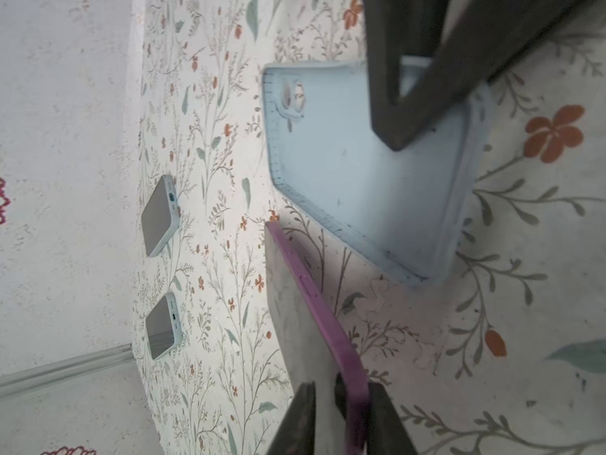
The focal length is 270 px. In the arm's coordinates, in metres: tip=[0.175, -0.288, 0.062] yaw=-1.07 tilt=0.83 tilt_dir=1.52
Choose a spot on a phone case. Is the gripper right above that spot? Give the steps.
Phone case: at (345, 355)
Spot straight below the gripper: (337, 400)
Gap right in the image ≈ 0.005 m
Gap up in the image ≈ 0.017 m
Image right, in the arm's axes = (cos(yaw), sin(yaw)) = (cos(-1.07), sin(-1.07)) = (0.480, -0.877)
Image up, in the arm's axes = (-sin(yaw), cos(yaw)) = (0.877, 0.480)
Move = gap right × image right + gap up × image up = 0.005 × (0.480, -0.877) + 0.017 × (0.877, 0.480) = (0.017, 0.004) m
Goal = tip + move = (0.175, -0.288) + (0.017, 0.004) = (0.192, -0.284) m
Distance to move = √(0.017² + 0.004²) = 0.017 m
Lined up (within 0.02 m)? 0.017 < 0.02, so yes
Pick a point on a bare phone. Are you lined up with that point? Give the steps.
Bare phone: at (163, 326)
Spot straight below the gripper: (337, 400)
Gap right in the image ≈ -0.408 m
Gap up in the image ≈ -0.089 m (measured parallel to the ground, though from here the point appears above the landing spot)
Image right, in the arm's axes = (cos(yaw), sin(yaw)) = (cos(-1.07), sin(-1.07)) = (0.480, -0.877)
Image up, in the arm's axes = (-sin(yaw), cos(yaw)) = (0.877, 0.480)
Move = gap right × image right + gap up × image up = -0.408 × (0.480, -0.877) + (-0.089) × (0.877, 0.480) = (-0.274, 0.315) m
Goal = tip + move = (0.175, -0.288) + (-0.274, 0.315) = (-0.099, 0.027) m
Distance to move = √((-0.274)² + 0.315²) = 0.417 m
Lined up (within 0.02 m)? 0.417 ≥ 0.02, so no
